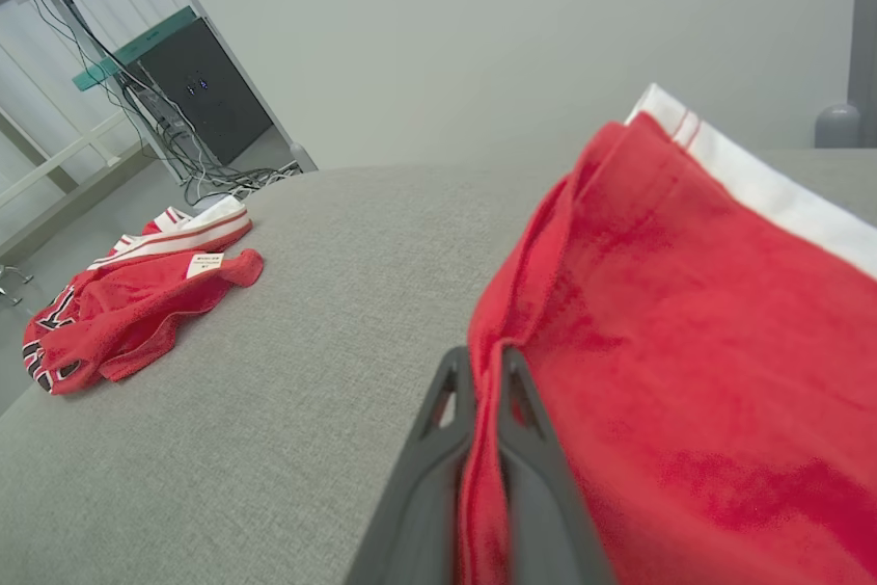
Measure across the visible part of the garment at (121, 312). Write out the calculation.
Actual size ≈ 22.5 cm
Endpoints: (36, 381), (246, 213)
Size in the image = sqrt((246 - 36)^2 + (381 - 213)^2) = 269 px
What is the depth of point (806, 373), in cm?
16.0
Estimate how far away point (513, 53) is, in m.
0.636
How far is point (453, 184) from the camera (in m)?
0.422
